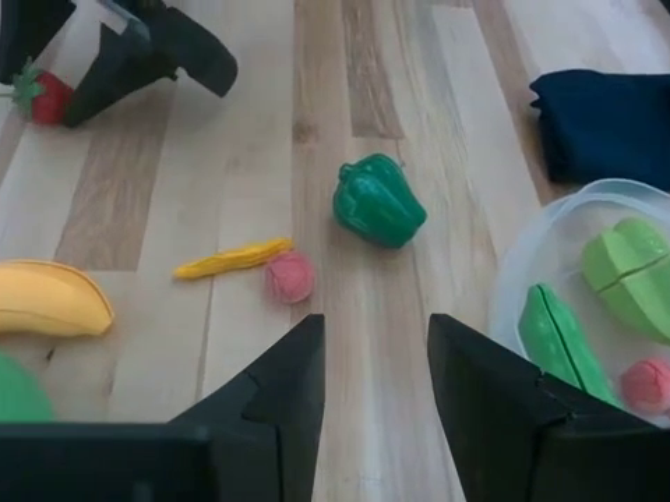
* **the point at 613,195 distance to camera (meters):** 0.266
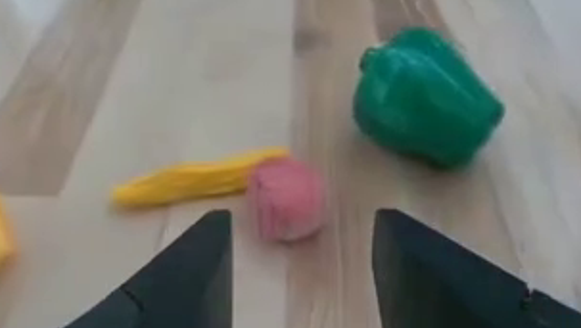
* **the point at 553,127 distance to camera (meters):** 0.271
